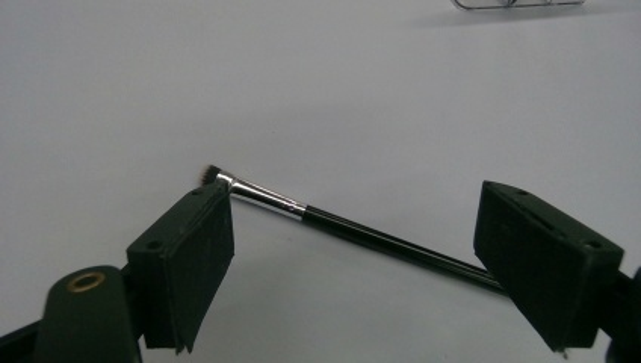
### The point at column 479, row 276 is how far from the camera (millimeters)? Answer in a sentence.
By my estimate, the point at column 479, row 276 is 134 mm from the camera.

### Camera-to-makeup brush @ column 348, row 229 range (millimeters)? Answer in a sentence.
The scene depth at the makeup brush @ column 348, row 229 is 139 mm.

